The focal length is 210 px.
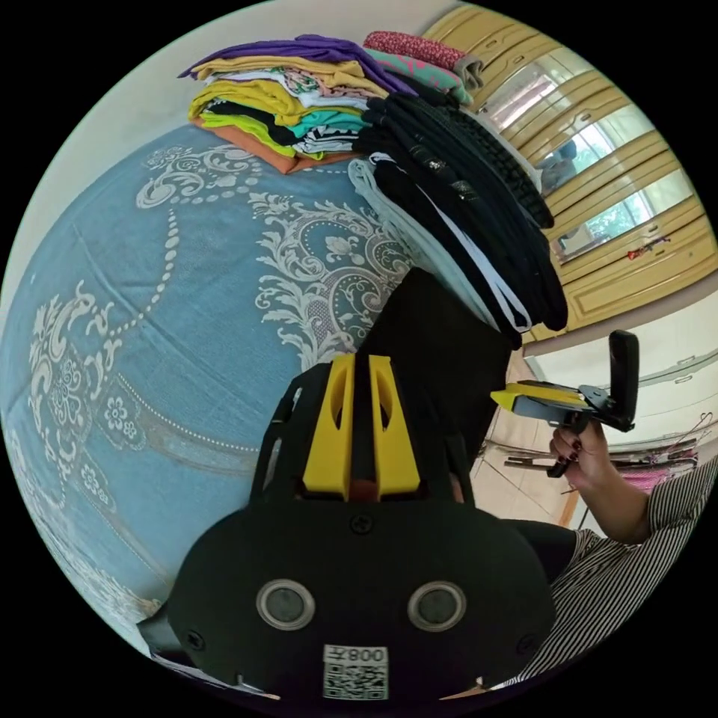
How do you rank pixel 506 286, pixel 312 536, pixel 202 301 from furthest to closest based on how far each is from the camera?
pixel 506 286, pixel 202 301, pixel 312 536

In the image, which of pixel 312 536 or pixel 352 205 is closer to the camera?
pixel 312 536

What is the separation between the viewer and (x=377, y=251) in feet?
1.414

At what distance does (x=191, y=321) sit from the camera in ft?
0.919

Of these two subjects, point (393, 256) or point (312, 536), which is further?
point (393, 256)

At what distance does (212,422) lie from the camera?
274 millimetres

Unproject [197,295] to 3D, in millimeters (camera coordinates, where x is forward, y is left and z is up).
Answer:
(287, 285, 120)

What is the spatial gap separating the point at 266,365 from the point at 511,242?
51.0cm

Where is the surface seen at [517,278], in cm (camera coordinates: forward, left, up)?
(34.9, -32.9, 18.2)

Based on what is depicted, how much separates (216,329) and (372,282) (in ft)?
1.008

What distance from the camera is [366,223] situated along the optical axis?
434mm

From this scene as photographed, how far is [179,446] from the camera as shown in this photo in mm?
246

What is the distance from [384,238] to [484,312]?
29.3 cm

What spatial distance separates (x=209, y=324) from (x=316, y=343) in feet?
0.624

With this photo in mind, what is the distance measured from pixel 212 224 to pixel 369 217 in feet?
1.176

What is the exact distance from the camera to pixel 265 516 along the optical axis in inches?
1.89

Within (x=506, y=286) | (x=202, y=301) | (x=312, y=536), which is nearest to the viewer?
(x=312, y=536)

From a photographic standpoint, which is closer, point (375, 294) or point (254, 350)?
point (254, 350)

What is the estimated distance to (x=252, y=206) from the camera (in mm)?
340

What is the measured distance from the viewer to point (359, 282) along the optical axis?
403 millimetres

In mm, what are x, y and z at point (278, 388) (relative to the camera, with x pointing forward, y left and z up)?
(321, 133, -38)

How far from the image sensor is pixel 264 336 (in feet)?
1.066

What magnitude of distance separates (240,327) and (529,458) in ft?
7.135
